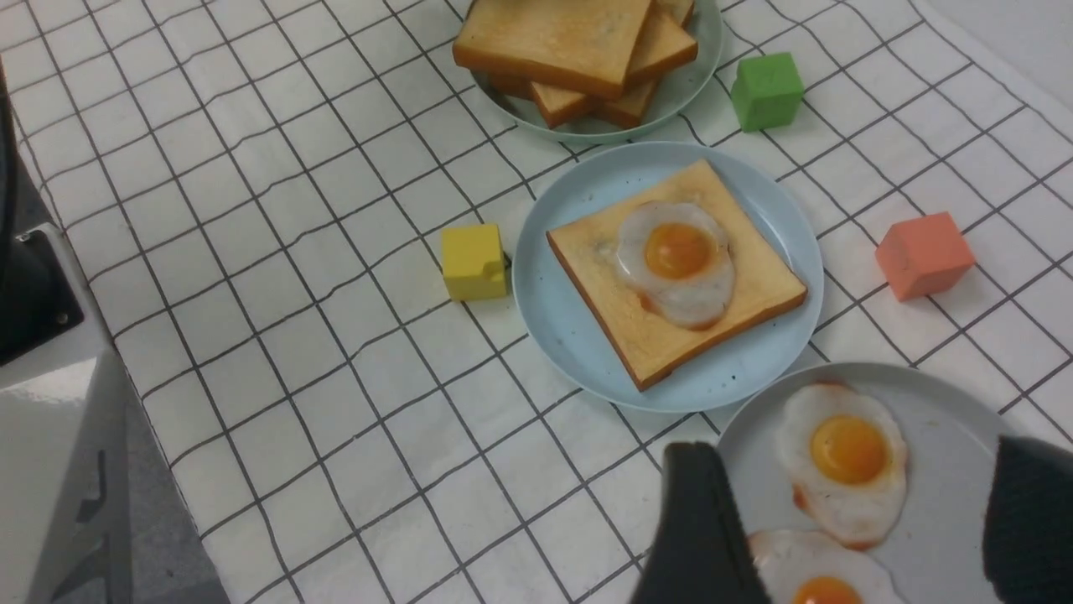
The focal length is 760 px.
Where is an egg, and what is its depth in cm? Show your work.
Position in the image: (840, 445)
Edge pixels: (816, 384), (877, 543)
Size in the image = √((877 − 816)² + (543 − 384)²) = 170 px
True size ≈ 8.9 cm
Depth = focal length × true size / size in the image = 760 × 8.9 / 170 = 39.8 cm
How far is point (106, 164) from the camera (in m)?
0.548
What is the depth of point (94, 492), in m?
0.504
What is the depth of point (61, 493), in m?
0.471
